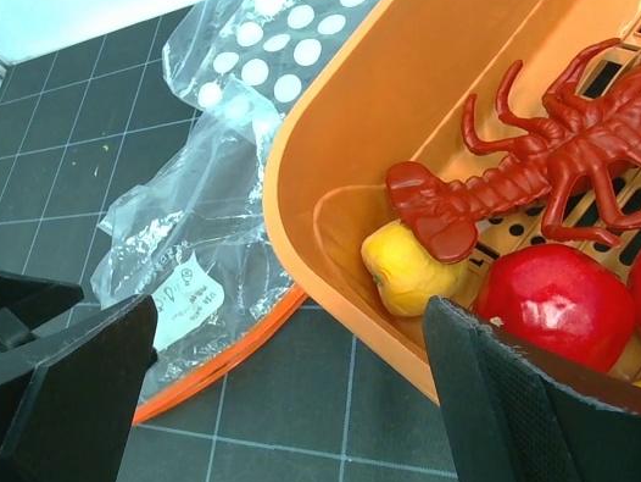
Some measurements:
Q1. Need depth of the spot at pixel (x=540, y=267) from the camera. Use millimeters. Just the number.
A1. 240

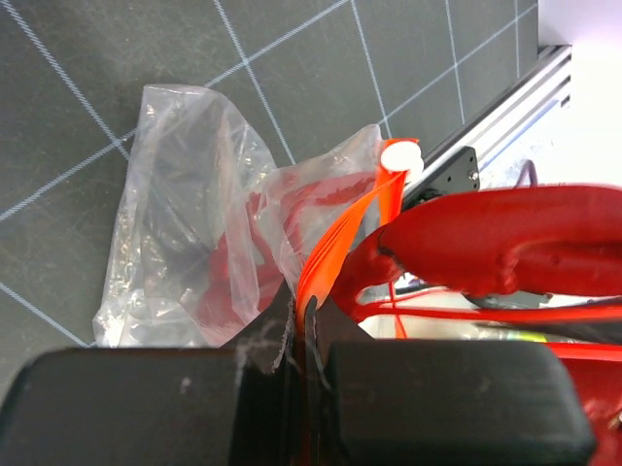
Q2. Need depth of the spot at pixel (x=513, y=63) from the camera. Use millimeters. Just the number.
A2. 444

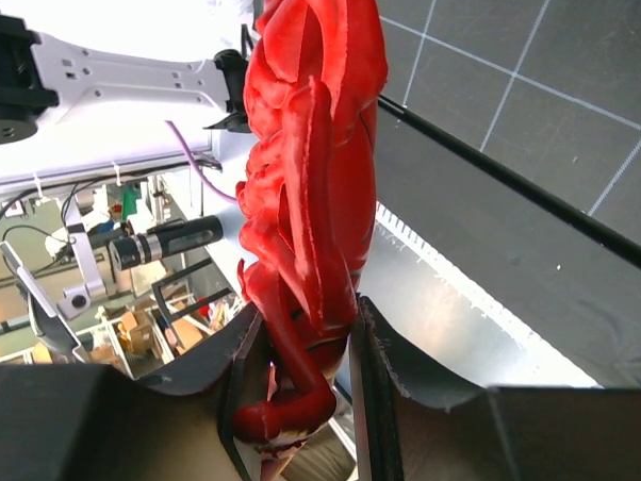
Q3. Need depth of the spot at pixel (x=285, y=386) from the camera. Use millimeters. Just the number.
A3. 117

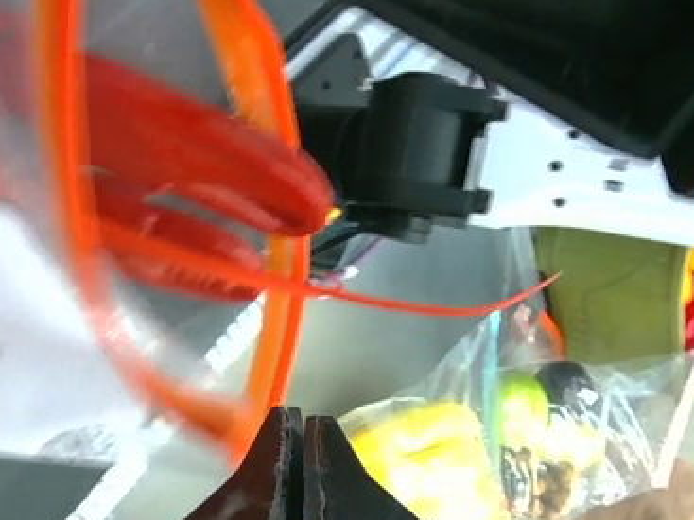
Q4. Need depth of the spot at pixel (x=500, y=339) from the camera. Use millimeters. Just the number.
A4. 732

